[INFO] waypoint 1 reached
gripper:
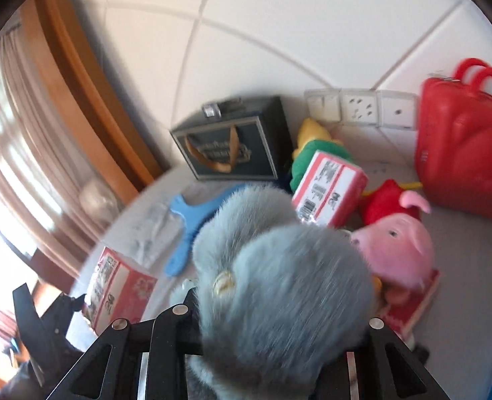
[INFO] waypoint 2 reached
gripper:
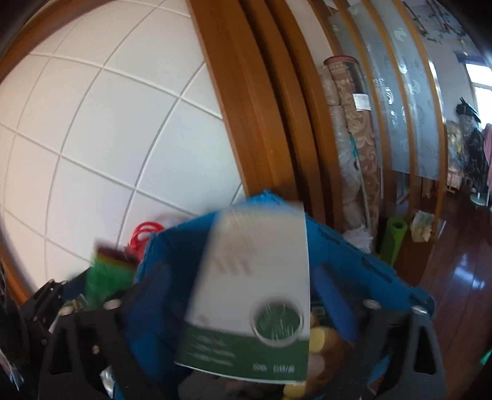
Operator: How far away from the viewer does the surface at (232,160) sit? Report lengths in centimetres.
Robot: 80.0 cm.
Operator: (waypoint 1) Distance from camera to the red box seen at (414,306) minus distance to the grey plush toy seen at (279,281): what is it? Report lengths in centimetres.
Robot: 8.5 cm.
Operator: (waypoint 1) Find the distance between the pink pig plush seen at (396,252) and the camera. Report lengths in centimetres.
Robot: 15.9 cm.
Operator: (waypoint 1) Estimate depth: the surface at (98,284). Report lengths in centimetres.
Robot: 18.9 cm.
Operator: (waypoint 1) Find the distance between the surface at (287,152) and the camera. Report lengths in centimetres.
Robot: 47.6 cm.
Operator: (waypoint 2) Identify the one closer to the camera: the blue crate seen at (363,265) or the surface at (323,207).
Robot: The blue crate seen at (363,265).
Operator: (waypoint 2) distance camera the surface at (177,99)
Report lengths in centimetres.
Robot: 64.6 cm.
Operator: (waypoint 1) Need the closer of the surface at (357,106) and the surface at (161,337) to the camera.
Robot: The surface at (161,337).
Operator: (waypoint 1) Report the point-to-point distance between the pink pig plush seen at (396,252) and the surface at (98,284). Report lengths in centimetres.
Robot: 33.4 cm.
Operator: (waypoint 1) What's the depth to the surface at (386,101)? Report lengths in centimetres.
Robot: 31.3 cm.
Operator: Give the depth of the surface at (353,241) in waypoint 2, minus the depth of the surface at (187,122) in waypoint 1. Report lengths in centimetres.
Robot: 28.5 cm.
